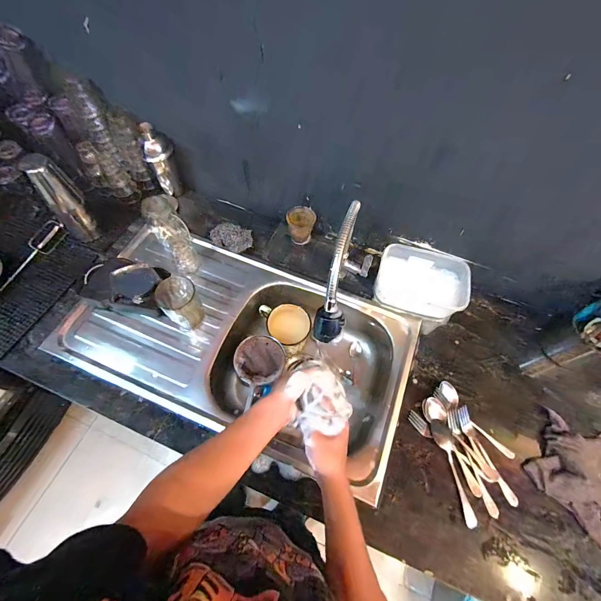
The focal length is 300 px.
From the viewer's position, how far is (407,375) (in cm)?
65.3

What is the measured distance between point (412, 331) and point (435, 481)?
29.8cm

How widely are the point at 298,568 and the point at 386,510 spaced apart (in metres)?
0.239

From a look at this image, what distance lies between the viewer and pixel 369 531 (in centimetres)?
52.4

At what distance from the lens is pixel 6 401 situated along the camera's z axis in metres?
1.082

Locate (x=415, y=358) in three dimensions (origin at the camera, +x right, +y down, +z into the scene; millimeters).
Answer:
(256, 129, 680)

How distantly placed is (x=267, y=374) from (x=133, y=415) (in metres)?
0.275

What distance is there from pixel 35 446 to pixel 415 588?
161.9 cm

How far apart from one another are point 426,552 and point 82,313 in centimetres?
83.9

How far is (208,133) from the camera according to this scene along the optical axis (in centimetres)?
81.6

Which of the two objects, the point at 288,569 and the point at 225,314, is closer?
the point at 288,569

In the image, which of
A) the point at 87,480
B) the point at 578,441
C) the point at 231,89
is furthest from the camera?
the point at 87,480

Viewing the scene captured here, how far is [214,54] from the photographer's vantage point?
28.22 inches

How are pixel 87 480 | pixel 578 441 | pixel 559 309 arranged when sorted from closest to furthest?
pixel 578 441, pixel 559 309, pixel 87 480

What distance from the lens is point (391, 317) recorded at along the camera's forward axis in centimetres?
72.5

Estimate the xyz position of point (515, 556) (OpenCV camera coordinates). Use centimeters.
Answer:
(37.1, 44.1, 52.6)

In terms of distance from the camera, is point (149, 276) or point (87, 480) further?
point (87, 480)

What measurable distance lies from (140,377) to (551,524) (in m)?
0.840

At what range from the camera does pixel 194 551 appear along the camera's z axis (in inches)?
13.43

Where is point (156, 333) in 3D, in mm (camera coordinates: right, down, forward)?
(-330, 76, 697)

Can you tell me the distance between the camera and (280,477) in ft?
1.861

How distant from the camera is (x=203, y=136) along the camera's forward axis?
823mm

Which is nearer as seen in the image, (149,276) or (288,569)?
(288,569)
